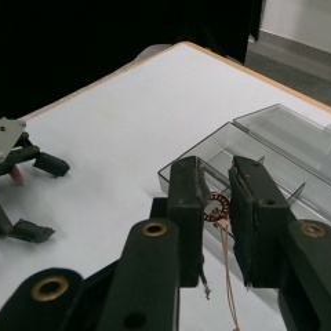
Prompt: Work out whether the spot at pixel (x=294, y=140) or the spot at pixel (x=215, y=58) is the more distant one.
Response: the spot at pixel (x=215, y=58)

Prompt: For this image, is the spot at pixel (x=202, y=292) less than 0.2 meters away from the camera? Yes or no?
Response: no

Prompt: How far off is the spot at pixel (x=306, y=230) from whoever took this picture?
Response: 0.067 meters

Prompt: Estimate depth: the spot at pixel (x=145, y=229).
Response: 0.071 meters

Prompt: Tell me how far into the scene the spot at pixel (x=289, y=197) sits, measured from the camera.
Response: 0.329 meters

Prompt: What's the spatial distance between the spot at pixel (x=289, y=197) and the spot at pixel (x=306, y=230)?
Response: 0.283 meters

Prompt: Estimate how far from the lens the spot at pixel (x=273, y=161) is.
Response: 0.358 meters

